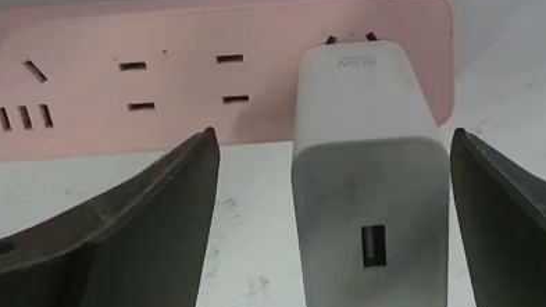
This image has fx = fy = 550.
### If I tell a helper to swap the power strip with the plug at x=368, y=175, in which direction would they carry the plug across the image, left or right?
left

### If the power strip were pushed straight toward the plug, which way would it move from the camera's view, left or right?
right

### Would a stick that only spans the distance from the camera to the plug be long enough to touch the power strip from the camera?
no

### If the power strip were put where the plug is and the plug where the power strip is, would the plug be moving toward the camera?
no

